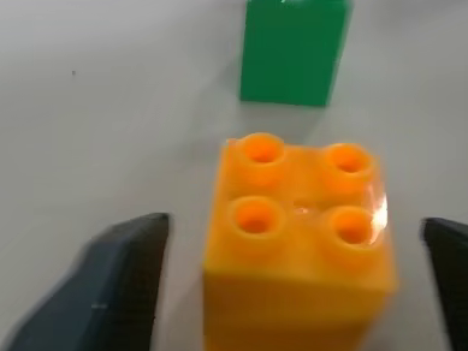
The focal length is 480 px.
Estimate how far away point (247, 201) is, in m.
0.084
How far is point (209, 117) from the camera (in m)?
0.150
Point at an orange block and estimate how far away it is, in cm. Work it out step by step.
Position in the image: (301, 275)
Endpoints: (206, 245), (393, 263)
Size in pixels = √((393 - 206)² + (263 - 245)²) = 188 px
Physical size ≈ 3.3 cm
Depth = focal length × physical size / size in pixels = 480 × 3.3 / 188 = 8.4 cm
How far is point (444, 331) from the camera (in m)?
0.102
